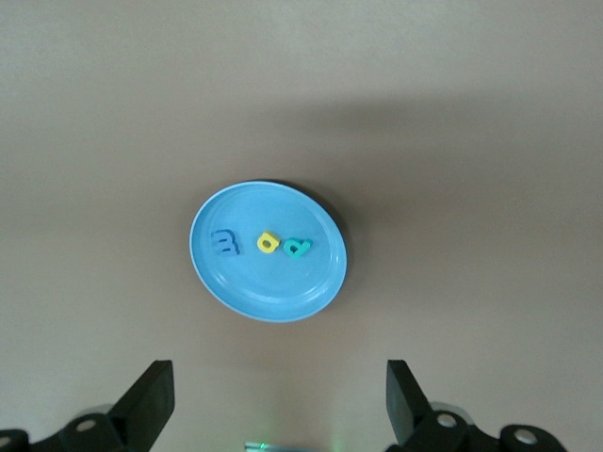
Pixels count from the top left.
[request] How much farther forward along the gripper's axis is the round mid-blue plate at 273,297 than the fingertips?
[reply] 12.8 in
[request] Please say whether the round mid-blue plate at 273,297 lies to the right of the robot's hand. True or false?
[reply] False
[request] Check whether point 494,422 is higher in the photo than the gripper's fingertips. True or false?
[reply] False
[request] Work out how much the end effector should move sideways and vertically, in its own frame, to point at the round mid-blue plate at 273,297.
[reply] Left by 1.2 in; down by 2.2 in
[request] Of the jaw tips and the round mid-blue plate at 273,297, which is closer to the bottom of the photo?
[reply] The jaw tips
